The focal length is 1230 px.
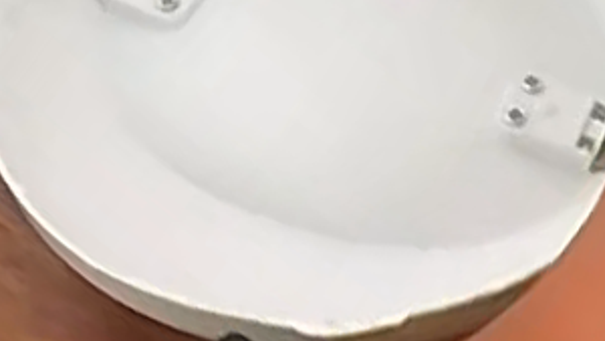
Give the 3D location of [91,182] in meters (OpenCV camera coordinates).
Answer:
(-0.058, 0.003, 0.348)

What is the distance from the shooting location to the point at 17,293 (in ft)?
1.208

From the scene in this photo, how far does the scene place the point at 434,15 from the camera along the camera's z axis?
37.8 cm

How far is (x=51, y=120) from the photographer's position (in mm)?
351

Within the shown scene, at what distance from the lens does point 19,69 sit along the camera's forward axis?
1.163 ft

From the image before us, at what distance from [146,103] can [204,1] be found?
0.041 meters

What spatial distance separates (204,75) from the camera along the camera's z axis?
1.225 ft

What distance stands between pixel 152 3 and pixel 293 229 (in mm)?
82

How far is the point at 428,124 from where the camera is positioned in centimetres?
36.6

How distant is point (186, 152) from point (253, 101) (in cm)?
2.6

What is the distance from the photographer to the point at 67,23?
14.67 inches

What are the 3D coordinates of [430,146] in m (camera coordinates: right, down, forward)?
(0.038, -0.007, 0.363)

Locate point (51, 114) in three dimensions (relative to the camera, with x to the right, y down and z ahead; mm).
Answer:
(-70, -16, 351)

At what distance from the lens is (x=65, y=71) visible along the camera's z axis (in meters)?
0.359

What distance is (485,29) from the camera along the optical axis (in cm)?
37.1
